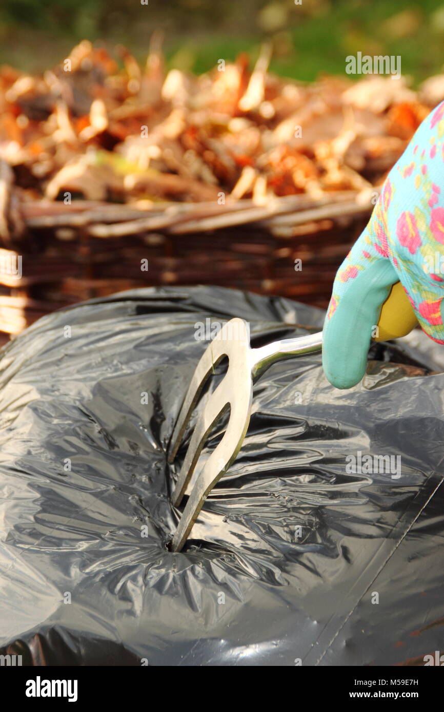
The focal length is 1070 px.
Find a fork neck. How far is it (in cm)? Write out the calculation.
Pixel: (283, 351)
Edge pixels: (251, 362), (321, 338)
Size in pixels = sqrt((321 - 251)^2 + (362 - 338)^2) = 74 px
Physical size: about 3.8 cm
Distance from the camera = focal length * physical size / size in pixels = 1070 * 3.8 / 74 = 54.9 cm
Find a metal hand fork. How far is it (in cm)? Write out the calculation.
Pixel: (219, 405)
Edge pixels: (173, 549), (247, 325)
Size in pixels = sqrt((247 - 173)^2 + (549 - 325)^2) = 236 px
Physical size: about 12.2 cm
Distance from the camera = focal length * physical size / size in pixels = 1070 * 12.2 / 236 = 55.3 cm
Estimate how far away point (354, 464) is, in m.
0.579
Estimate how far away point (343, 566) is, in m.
0.522
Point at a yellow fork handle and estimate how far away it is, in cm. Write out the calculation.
Pixel: (396, 315)
Edge pixels: (390, 338), (401, 284)
Size in pixels = sqrt((401 - 390)^2 + (338 - 284)^2) = 55 px
Physical size: about 2.6 cm
Distance from the camera = focal length * physical size / size in pixels = 1070 * 2.6 / 55 = 50.6 cm
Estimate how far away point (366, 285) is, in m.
0.500
